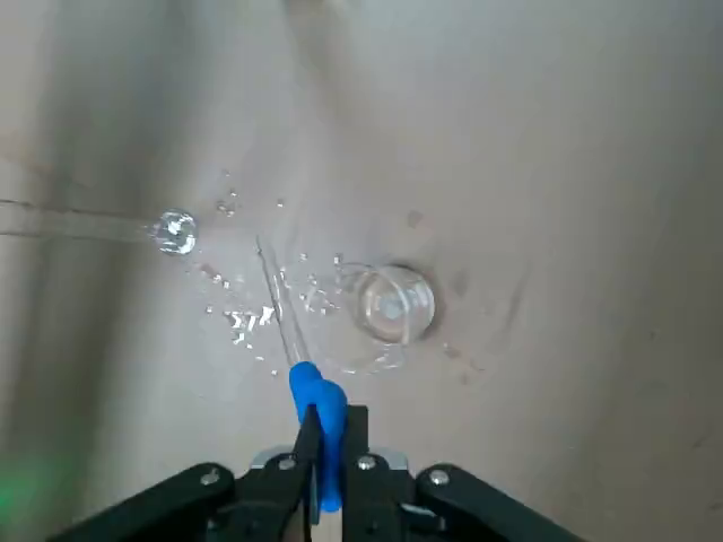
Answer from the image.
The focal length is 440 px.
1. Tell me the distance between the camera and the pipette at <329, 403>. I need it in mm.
As far as I can tell, the pipette at <329, 403> is 141 millimeters from the camera.
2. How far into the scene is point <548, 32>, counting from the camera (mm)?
The image puts point <548, 32> at a depth of 417 millimeters.
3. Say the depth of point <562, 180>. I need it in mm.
From the lens, point <562, 180> is about 416 millimeters away.
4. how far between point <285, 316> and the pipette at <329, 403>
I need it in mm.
From point <285, 316> to the pipette at <329, 403> it is 383 millimeters.
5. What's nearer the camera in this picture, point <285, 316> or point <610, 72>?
Looking at point <285, 316> and point <610, 72>, the camera sits closer to point <610, 72>.
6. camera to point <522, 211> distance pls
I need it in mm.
In camera coordinates, point <522, 211> has a depth of 428 millimeters.
